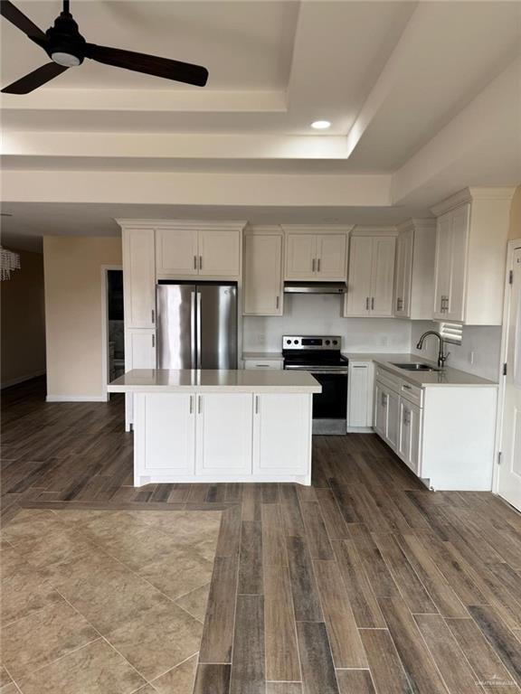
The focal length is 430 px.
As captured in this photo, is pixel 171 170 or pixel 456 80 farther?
pixel 171 170

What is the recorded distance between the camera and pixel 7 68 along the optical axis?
8.74 feet

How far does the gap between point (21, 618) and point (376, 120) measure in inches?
135

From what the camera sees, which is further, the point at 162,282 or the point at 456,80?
the point at 162,282

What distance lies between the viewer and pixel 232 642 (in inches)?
76.4

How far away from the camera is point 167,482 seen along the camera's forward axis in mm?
3613

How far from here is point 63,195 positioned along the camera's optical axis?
402cm

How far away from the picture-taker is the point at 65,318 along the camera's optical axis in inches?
252

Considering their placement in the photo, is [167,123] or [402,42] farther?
[167,123]

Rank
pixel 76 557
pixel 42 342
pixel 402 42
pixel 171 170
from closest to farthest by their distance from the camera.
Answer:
pixel 402 42, pixel 76 557, pixel 171 170, pixel 42 342

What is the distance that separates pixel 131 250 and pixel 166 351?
1250 mm

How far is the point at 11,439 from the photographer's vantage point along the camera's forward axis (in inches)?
186

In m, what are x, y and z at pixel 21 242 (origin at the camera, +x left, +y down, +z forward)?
(3.84, -1.68, 6.85)

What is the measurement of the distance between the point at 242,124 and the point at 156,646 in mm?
3294

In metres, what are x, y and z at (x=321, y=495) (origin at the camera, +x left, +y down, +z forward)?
(-0.49, 1.20, 3.44)

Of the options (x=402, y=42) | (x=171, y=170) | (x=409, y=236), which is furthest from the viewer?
(x=409, y=236)

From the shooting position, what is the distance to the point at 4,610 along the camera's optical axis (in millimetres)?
2123

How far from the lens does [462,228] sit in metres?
3.57

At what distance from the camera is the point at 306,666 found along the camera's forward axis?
181 centimetres

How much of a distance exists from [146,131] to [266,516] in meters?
3.11

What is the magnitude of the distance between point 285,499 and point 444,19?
3.07 m

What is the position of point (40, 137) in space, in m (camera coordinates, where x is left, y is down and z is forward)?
(1.80, -1.71, 3.49)

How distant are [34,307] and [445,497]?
7.93m
